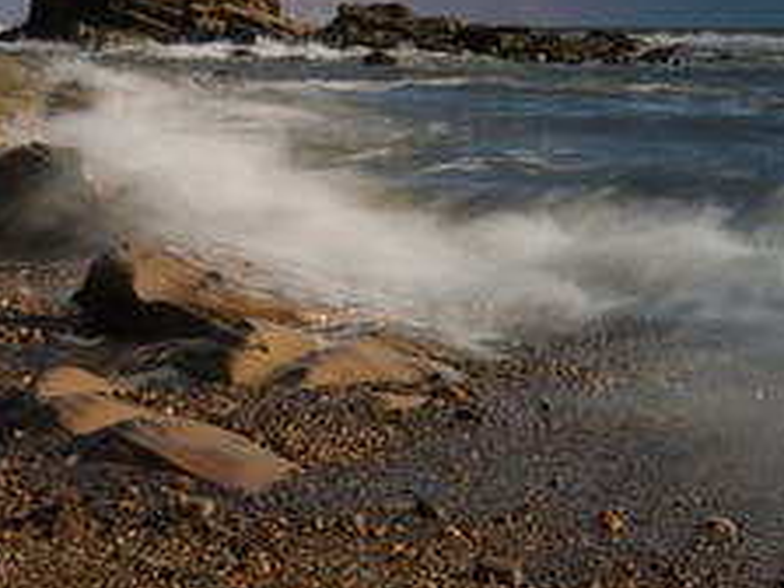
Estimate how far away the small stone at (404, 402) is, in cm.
383.4
